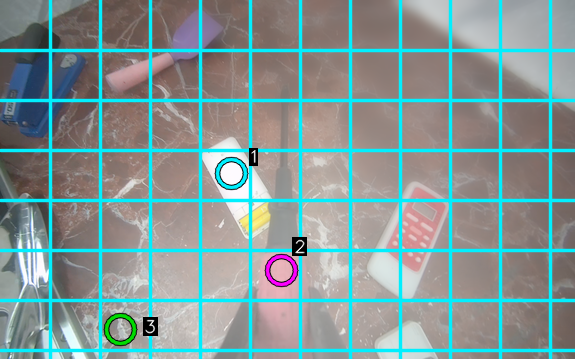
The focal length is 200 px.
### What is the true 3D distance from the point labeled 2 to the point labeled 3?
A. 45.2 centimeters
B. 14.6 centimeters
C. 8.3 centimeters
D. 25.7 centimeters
D

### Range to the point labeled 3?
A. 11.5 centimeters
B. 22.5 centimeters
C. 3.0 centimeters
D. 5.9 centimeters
B

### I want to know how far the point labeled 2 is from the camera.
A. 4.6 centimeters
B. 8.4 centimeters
B

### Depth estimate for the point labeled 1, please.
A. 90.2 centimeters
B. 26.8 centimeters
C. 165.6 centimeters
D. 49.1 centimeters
B

